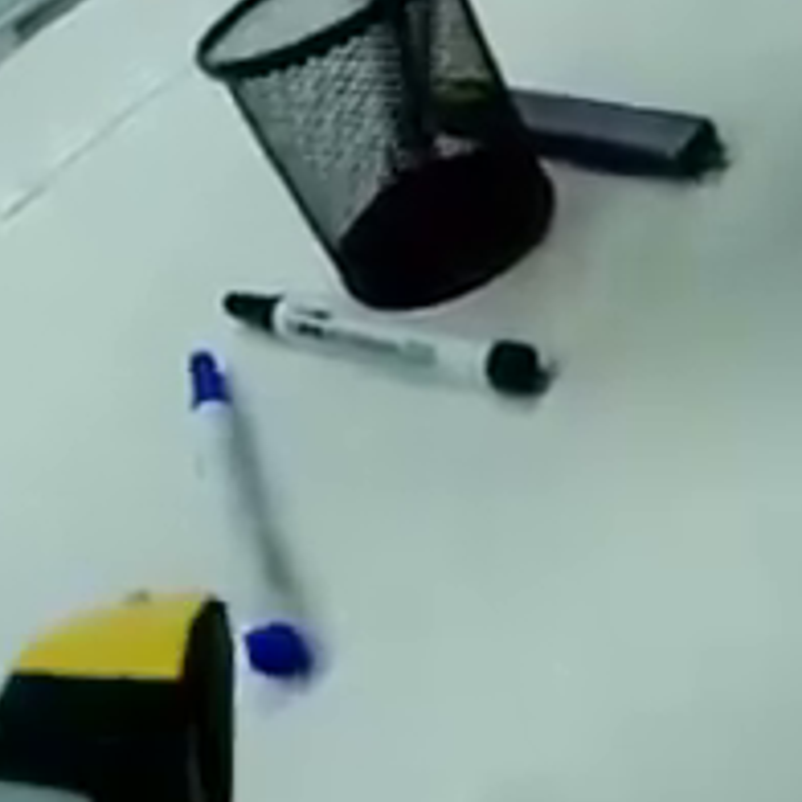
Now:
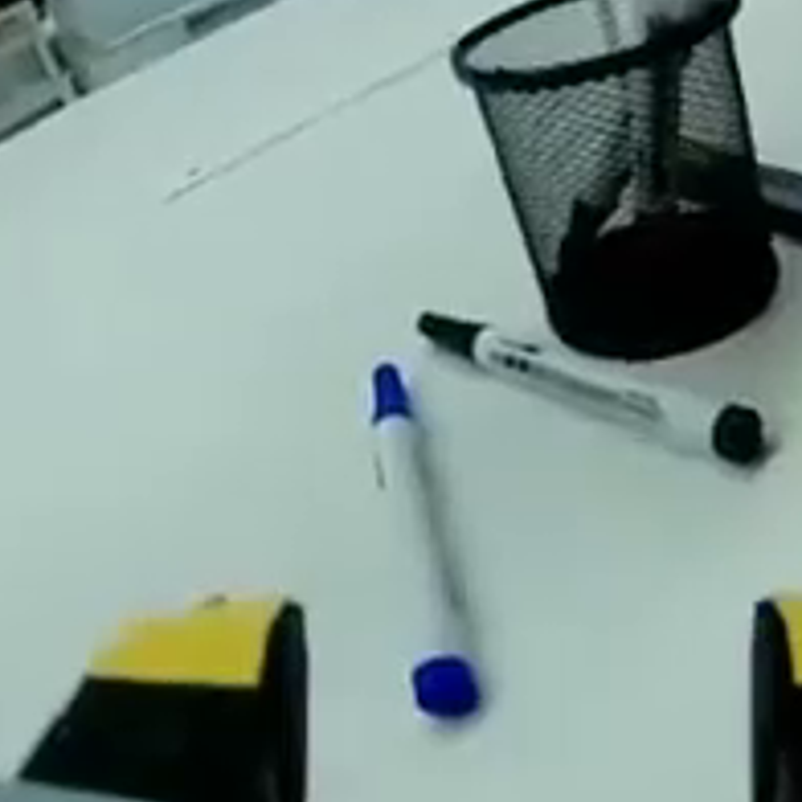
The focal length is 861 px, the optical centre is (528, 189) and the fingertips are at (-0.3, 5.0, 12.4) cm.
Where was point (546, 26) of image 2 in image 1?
[281, 6]
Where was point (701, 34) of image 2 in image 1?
out of view
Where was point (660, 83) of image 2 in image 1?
[402, 35]
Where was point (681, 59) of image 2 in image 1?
[422, 6]
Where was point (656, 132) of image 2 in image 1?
[408, 83]
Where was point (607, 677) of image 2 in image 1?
[423, 622]
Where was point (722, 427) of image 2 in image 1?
[495, 364]
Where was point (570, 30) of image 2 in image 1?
[306, 4]
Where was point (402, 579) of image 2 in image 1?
[232, 556]
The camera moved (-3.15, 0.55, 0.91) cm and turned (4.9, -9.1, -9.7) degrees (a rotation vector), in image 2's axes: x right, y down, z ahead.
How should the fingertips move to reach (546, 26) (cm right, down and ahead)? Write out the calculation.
Same point in image 1: (281, 6)
Lens distortion: too large to triangulate
Estimated depth ≈ 28.6 cm
Right of the camera = (x − centre x) × depth / focal length = (546 − 528) × 28.6 / 861 = 0.6 cm
Down from the camera = (y − centre y) × depth / focal length = (26 − 189) × 28.6 / 861 = -5.4 cm
From the fingertips = (right, down, depth) − fingertips = (0.6, -5.4, 28.6) − (-0.3, 5.0, 12.4) = (0.9, -10.4, 16.2) cm
Would the fingertips close on that exact spot? no
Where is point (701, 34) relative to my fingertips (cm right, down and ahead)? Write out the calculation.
Same point in image 1: out of view, so can't triangulate
Estimated depth ≈ 22.1 cm
Right of the camera ≈ 4.6 cm
Down from the camera ≈ -4.1 cm
From the fingertips = (right, down, depth) − fingertips = (4.6, -4.1, 22.1) − (-0.3, 5.0, 12.4) = (4.9, -9.1, 9.7) cm
Would the fingertips close on that exact spot? no
